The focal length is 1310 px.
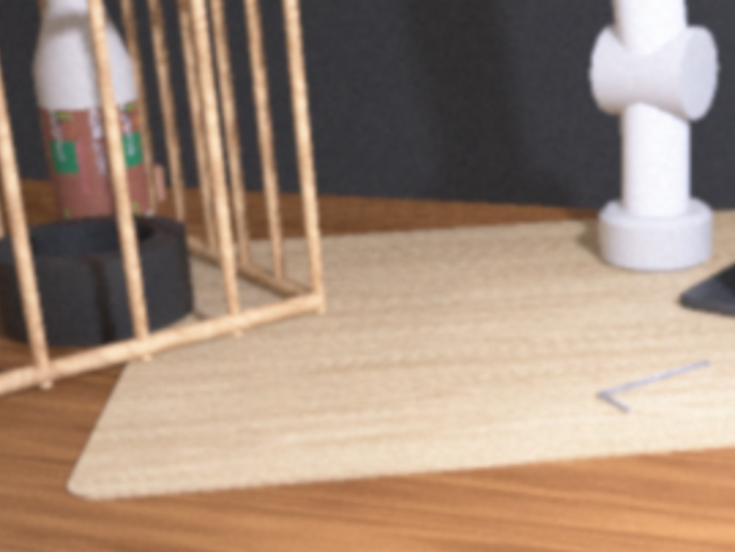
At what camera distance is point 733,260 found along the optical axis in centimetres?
83.9

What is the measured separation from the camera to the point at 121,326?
0.78 m

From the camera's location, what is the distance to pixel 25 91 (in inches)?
64.40

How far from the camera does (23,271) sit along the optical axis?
70.2 centimetres

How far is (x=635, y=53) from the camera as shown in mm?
799

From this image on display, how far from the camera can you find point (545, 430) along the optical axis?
0.61 metres

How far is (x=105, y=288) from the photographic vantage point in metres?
0.77
